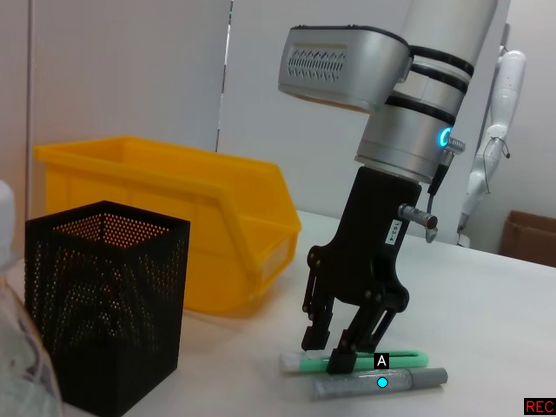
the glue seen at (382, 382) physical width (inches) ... 0.7
